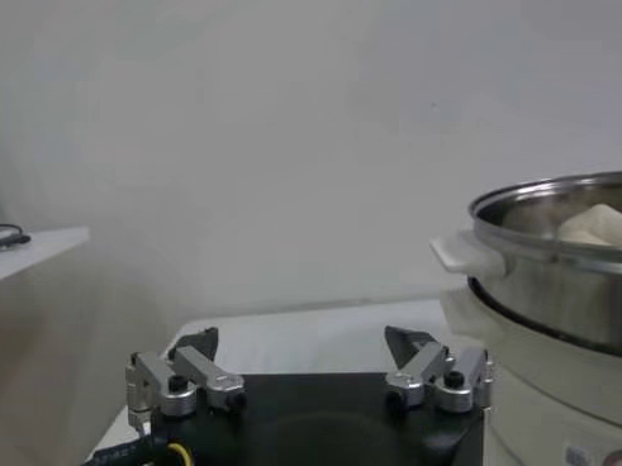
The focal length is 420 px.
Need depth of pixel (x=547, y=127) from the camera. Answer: ~676 millimeters
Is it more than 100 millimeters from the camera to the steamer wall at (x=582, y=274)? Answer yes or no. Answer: yes
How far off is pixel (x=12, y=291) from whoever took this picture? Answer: ~788 millimeters
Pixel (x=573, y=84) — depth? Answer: ~659 millimeters
